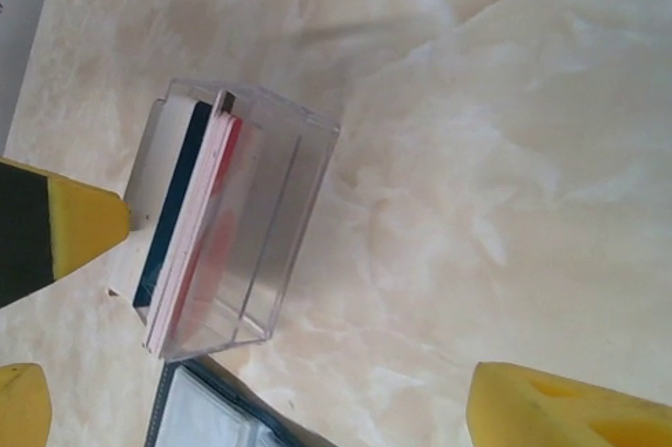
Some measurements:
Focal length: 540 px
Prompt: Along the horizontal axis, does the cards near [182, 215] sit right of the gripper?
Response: no

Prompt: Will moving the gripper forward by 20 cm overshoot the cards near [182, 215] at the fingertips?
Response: yes

